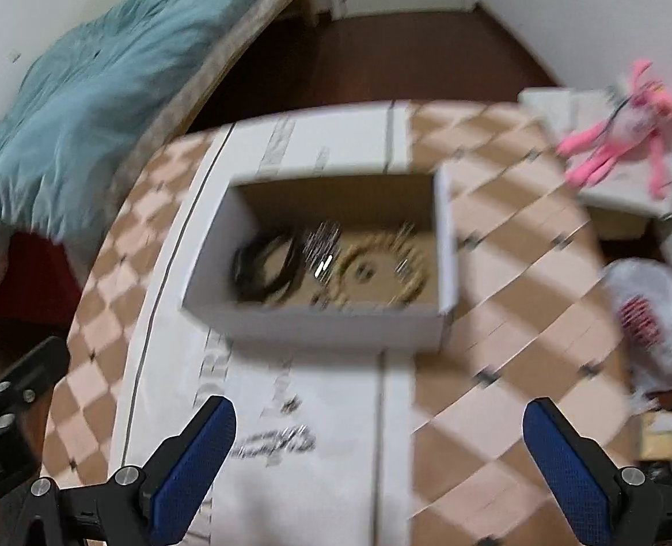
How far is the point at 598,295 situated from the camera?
0.234 meters

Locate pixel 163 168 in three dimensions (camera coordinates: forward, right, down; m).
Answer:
(0.462, -0.255, -0.155)

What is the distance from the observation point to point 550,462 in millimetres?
75

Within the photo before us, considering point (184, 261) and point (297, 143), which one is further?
point (297, 143)

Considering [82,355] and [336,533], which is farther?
[82,355]

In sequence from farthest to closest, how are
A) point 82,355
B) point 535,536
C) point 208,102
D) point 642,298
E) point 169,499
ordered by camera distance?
point 208,102 > point 642,298 > point 82,355 > point 535,536 > point 169,499

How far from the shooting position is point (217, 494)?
218 millimetres

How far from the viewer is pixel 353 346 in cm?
25.0

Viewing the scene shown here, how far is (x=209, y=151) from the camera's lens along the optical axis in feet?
1.481

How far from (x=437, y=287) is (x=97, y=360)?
0.347 meters

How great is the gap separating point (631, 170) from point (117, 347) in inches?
39.38

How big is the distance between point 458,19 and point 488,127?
1.986m

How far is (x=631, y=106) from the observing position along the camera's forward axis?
0.524m

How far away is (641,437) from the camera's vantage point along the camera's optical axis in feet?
1.362

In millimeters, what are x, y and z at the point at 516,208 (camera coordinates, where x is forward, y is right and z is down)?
(298, 167, -64)

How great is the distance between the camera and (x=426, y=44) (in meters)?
1.487

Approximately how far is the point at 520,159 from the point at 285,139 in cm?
27.9

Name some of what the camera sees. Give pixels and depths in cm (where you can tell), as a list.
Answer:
- black band (264, 268)
- metal chain (324, 242)
- tablecloth (324, 513): 20.0 cm
- cardboard box (324, 320): 21.4 cm
- bead bracelet (382, 268)
